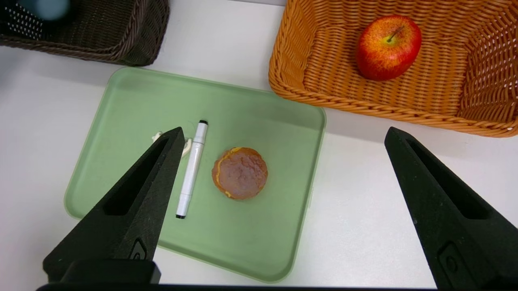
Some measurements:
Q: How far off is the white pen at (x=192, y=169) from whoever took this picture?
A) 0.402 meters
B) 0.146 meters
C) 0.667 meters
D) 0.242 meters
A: A)
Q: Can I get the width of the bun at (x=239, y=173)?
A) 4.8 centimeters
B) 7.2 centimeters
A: B)
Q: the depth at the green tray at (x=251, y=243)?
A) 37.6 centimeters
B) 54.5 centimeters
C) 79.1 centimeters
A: A)
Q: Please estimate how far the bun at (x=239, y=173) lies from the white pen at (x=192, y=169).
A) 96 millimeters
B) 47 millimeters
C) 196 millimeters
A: A)
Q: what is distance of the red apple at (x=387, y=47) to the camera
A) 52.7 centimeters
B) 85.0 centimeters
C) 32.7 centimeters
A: C)
